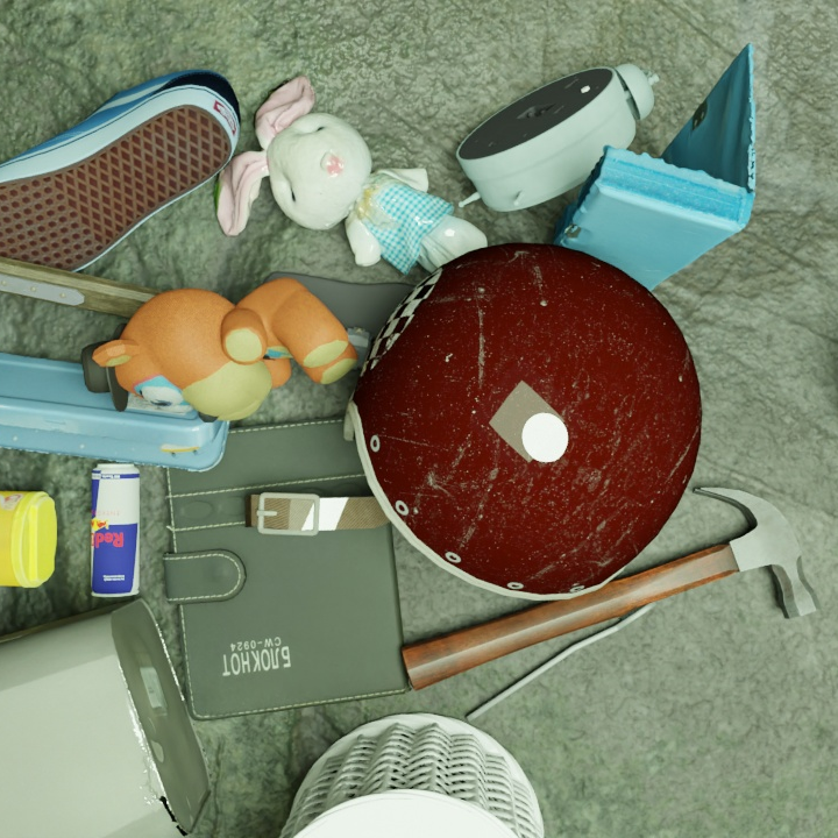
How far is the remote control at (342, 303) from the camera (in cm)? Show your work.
Edge pixels: (266, 280), (409, 292)
True size across the view: about 10.7 cm
Size in the image = sqrt((409 - 266)^2 + (292 - 280)^2) = 144 px
Focal length: about 1070 px
Distance = focal length * true size / size in the image = 1070 * 10.7 / 144 = 79.5 cm
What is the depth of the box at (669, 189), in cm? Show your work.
Edge pixels: (556, 244), (754, 97)
True size across the view: about 16.0 cm
Size in the image = sqrt((754 - 556)^2 + (244 - 97)^2) = 247 px
Distance = focal length * true size / size in the image = 1070 * 16.0 / 247 = 69.3 cm
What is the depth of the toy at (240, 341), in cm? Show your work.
Edge pixels: (92, 360), (349, 336)
True size across the view: about 17.0 cm
Size in the image = sqrt((349 - 92)^2 + (360 - 336)^2) = 258 px
Distance = focal length * true size / size in the image = 1070 * 17.0 / 258 = 70.5 cm
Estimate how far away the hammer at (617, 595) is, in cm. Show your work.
Edge pixels: (401, 653), (804, 577)
True size across the view: about 30.0 cm
Size in the image = sqrt((804 - 401)^2 + (653 - 577)^2) = 410 px
Distance = focal length * true size / size in the image = 1070 * 30.0 / 410 = 78.3 cm
